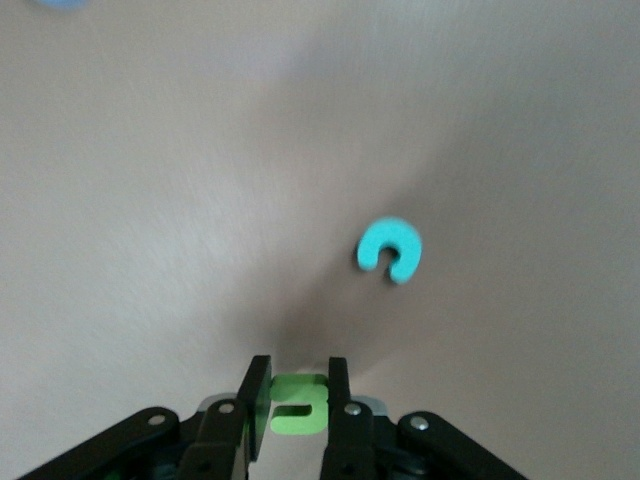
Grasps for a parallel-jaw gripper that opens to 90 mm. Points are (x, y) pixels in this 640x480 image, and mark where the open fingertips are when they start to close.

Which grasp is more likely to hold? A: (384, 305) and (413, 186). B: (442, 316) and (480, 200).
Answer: A

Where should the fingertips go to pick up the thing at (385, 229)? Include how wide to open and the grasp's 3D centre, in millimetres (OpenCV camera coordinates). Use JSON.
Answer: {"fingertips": [[343, 282], [431, 210]], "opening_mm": 46, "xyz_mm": [26, 1, 158]}

